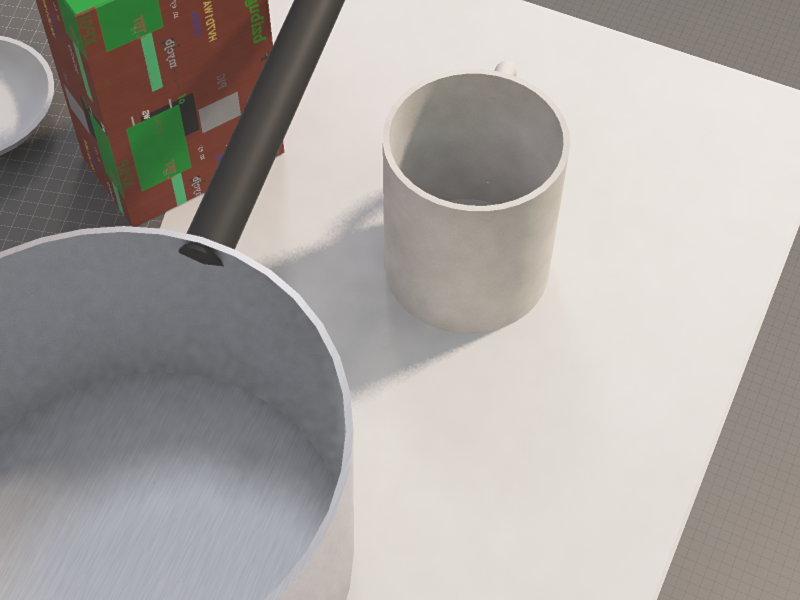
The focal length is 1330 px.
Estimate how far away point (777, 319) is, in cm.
151.9
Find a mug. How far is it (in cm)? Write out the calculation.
Location: (472, 164)
Edge pixels: (476, 69), (476, 332)
Span in the image = 332 - 69 = 263 px
Physical span ≈ 13.1 cm
Distance = focal length × physical span / span in the image = 1330 × 13.1 / 263 = 66.2 cm
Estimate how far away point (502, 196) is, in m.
0.71
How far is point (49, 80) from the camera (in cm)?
74.1
